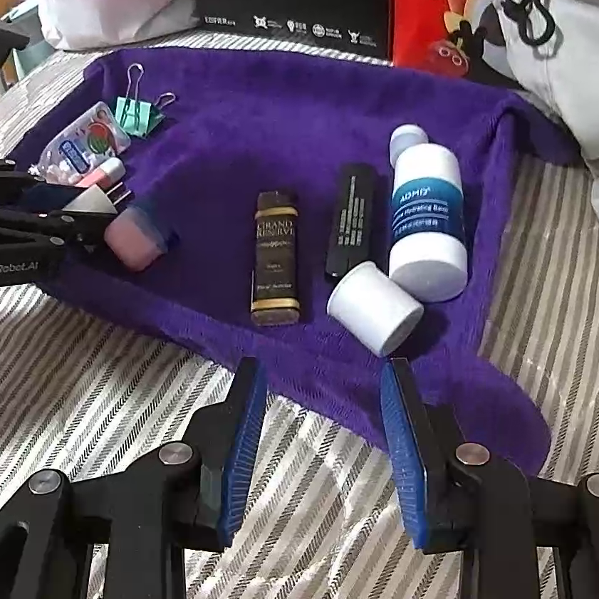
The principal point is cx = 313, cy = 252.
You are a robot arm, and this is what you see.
<question>Could you estimate the x, y, z coordinates of the white bottle relative to the camera? I'd like them in inches, and the axes are x right, y down, z forward.</question>
<answer>(1.9, -0.9, 7.6)</answer>
<question>Using a camera-centered coordinate system with x right, y down, z forward, where is the dark brown Grand Reserve lighter, in inches?</question>
<answer>(-1.0, -0.9, 9.1)</answer>
